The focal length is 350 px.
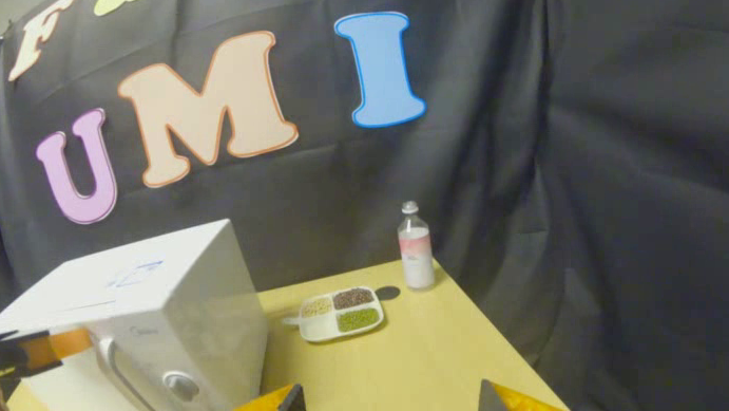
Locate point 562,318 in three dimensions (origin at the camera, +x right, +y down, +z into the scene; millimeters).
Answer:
(568, 349, 794)

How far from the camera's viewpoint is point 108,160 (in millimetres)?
619

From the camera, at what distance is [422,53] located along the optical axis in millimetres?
678

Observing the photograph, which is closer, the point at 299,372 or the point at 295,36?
the point at 299,372

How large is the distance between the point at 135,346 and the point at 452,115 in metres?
0.736

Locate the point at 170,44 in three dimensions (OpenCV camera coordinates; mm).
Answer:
(-438, -430, 589)

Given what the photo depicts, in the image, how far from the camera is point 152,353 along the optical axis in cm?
26.9

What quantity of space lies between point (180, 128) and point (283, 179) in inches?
10.59

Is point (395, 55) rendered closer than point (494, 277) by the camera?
Yes

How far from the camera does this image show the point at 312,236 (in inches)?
29.60

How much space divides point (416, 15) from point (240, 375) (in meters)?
0.839

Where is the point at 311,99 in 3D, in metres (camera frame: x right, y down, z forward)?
(-0.111, -0.253, 0.674)

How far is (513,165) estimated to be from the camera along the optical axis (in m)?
0.770

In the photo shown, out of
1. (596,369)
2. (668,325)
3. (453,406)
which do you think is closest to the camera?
(453,406)

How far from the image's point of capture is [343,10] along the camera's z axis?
626 mm

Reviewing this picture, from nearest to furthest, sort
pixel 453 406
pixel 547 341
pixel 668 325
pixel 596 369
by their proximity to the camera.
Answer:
pixel 453 406
pixel 668 325
pixel 596 369
pixel 547 341

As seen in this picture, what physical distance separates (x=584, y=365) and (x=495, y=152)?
0.716m

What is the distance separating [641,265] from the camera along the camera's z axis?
1.736 ft

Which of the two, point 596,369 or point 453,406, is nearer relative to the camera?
point 453,406

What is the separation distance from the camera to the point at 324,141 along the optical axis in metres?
0.703

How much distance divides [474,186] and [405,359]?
0.493m

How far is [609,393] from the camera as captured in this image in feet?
1.964

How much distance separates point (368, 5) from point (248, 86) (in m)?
0.328
